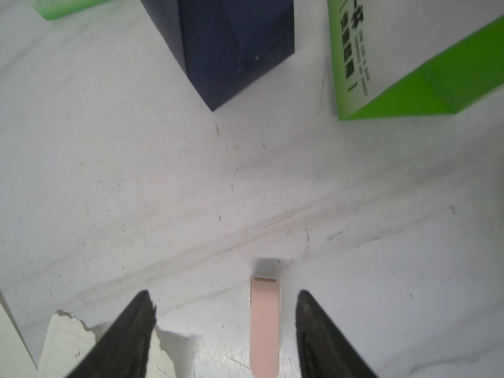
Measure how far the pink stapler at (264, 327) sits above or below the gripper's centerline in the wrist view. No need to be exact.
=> down 109 mm
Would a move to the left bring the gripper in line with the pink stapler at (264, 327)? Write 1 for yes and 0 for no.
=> 0
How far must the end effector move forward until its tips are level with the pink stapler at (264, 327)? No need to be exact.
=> approx. 59 mm
